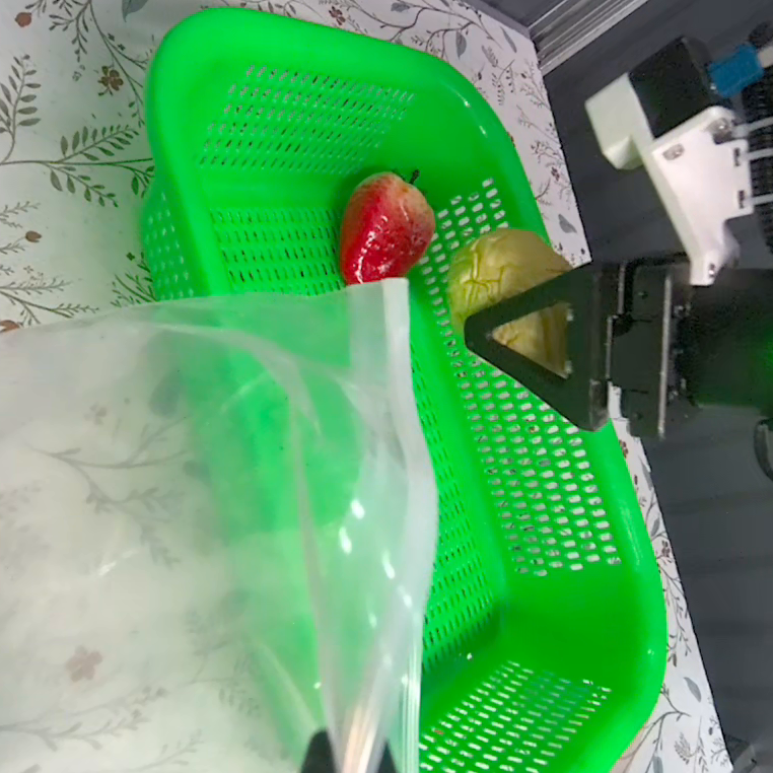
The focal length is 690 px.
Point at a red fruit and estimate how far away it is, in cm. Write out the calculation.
Location: (392, 218)
Edges: (341, 228), (433, 228)
Size in pixels = 433 − 341 = 92 px
Actual size ≈ 5.9 cm
Distance from the camera = focal length × actual size / size in pixels = 690 × 5.9 / 92 = 44.3 cm
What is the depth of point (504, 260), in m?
0.345
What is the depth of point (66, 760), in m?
0.234
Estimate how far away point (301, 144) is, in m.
0.405
